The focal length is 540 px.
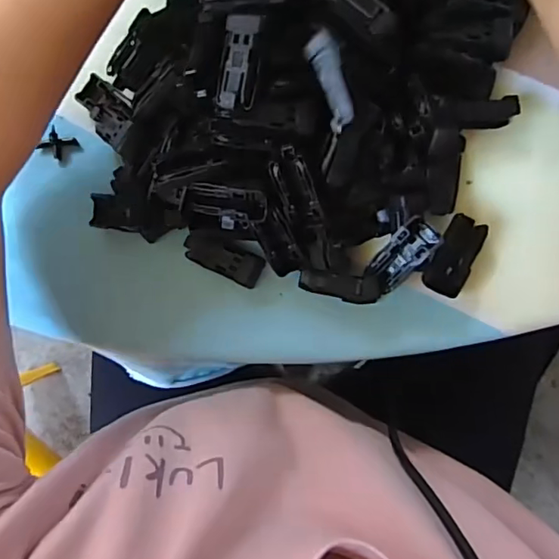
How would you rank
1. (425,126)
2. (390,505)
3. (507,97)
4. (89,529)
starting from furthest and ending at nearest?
(507,97), (425,126), (390,505), (89,529)

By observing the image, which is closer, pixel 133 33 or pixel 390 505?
pixel 390 505

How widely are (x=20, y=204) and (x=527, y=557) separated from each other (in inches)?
12.95

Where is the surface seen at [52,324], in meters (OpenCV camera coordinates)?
(-0.152, 0.030, 0.349)

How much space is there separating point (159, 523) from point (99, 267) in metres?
0.187

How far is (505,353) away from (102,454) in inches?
19.20

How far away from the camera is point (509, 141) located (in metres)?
0.330

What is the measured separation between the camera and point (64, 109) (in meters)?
0.337

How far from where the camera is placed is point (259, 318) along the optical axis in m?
0.368

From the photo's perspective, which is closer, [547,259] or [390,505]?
[390,505]

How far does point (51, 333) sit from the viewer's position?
0.349 meters

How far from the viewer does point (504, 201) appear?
337mm

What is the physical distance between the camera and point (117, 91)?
0.320 meters

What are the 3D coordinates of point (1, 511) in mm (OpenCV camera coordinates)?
(-103, 86, 195)

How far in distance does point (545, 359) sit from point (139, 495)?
0.503 m

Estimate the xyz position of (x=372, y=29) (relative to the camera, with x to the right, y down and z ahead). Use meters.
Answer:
(0.046, -0.127, 0.276)

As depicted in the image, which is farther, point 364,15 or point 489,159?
point 489,159

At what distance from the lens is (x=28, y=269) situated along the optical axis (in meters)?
0.338

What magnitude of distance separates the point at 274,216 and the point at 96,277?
0.460 ft

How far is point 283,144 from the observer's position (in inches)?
11.15

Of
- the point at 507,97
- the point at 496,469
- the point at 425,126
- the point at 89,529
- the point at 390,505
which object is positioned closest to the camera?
the point at 89,529

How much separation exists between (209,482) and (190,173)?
15.1cm

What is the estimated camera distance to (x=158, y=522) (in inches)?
8.76
